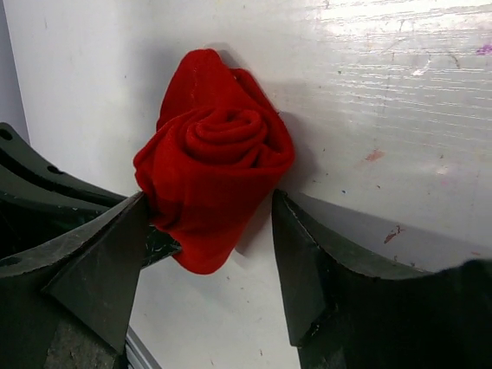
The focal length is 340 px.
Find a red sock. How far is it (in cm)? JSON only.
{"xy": [215, 162], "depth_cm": 12.7}
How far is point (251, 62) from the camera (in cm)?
14.6
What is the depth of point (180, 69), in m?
0.167
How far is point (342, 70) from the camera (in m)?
0.115
